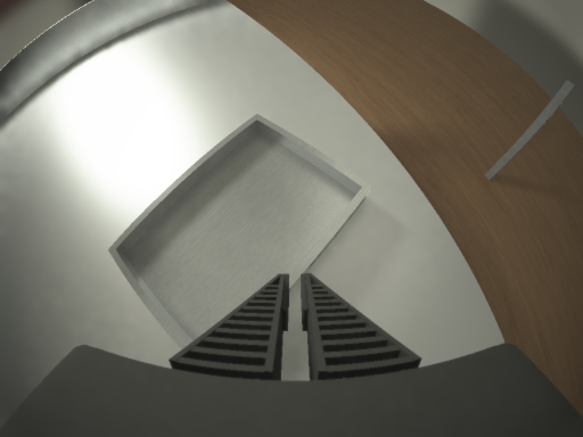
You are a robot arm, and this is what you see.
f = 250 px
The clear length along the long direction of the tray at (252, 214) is 7.6 inches.
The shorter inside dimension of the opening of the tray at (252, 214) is 5.2 inches.
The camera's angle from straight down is 24 degrees.
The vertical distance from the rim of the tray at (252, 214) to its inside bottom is 0.6 inches.
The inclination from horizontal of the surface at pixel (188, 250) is 0 degrees.
